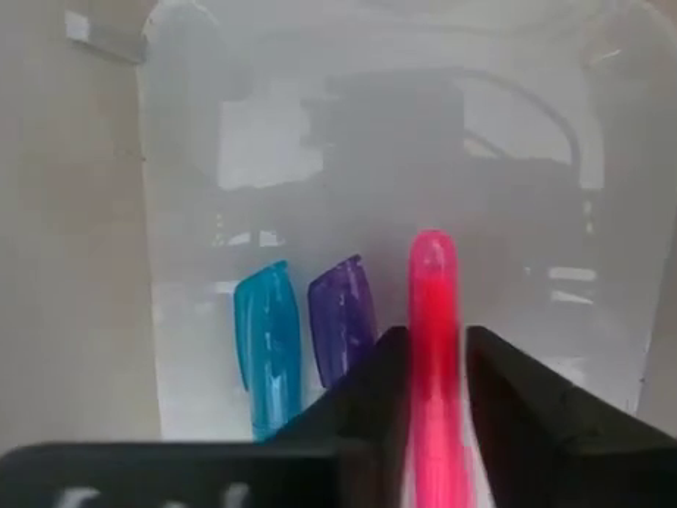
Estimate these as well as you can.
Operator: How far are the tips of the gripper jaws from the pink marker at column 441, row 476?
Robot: 2.8cm
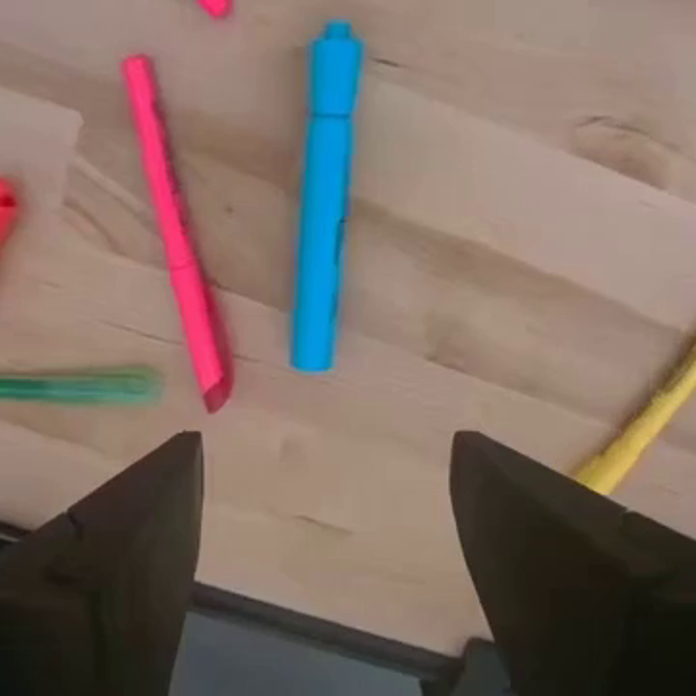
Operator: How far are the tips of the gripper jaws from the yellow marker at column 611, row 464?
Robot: 20.5cm
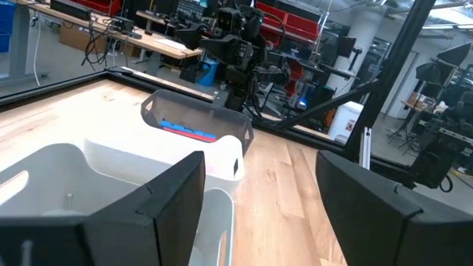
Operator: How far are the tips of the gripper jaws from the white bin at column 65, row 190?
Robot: 25.5cm
